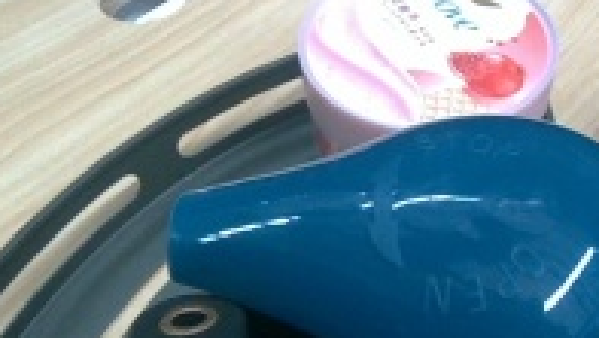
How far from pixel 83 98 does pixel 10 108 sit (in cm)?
3.4

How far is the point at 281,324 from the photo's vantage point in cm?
7.9

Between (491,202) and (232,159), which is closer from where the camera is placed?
(491,202)

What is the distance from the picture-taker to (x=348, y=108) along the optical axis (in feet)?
0.729

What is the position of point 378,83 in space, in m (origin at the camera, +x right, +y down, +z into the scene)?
(0.028, -0.029, 0.227)

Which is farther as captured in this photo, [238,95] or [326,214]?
[238,95]

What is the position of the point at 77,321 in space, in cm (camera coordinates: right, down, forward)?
(-8.2, 5.8, 26.6)

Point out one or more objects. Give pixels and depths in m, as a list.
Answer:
- dark grey rack (59, 263): 0.280 m
- pink tub (427, 53): 0.234 m
- shiny blue cap (439, 263): 0.067 m

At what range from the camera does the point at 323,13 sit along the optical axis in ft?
0.830

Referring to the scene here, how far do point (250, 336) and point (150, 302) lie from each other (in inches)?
7.86

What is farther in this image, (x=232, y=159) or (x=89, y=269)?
(x=232, y=159)

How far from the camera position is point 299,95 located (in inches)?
12.96

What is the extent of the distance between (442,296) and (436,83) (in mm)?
168

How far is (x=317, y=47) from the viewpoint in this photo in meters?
0.242

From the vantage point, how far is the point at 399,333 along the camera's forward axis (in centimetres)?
6.7

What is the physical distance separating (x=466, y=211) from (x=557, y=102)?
0.268 m

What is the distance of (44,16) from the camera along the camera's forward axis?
0.397 m

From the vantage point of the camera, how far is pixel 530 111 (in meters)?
0.221
